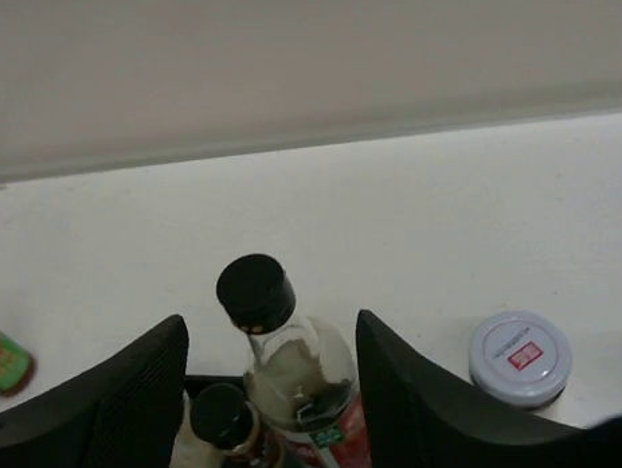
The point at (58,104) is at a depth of 718 mm.
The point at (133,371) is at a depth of 99 mm.
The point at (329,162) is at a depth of 646 mm.
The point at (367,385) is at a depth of 132 mm.
